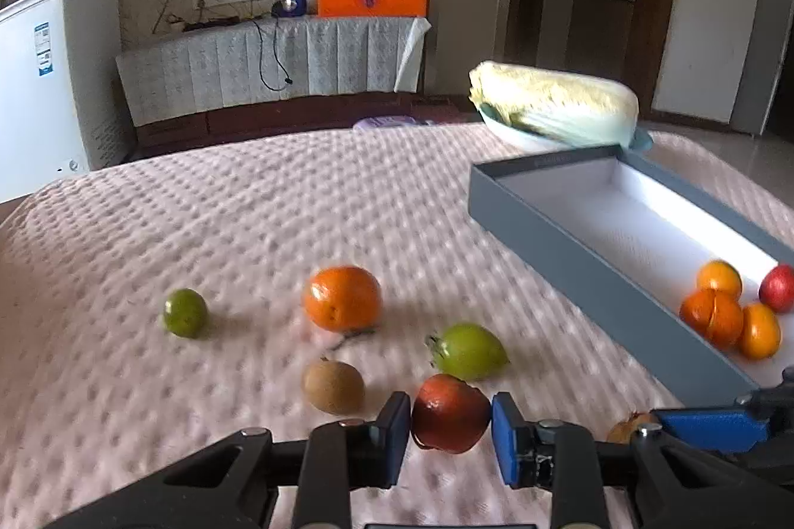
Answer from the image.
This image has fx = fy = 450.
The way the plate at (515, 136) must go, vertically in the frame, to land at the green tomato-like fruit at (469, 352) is down.
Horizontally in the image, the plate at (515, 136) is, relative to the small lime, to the right.
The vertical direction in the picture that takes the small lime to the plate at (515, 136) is up.
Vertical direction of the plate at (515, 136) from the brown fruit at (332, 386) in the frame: up
